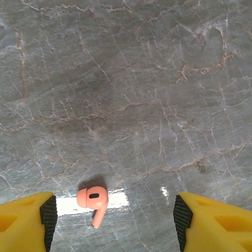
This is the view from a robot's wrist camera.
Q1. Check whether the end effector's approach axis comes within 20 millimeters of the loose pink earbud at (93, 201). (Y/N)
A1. N.

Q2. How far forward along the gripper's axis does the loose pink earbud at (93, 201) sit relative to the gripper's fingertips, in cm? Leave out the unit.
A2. 3

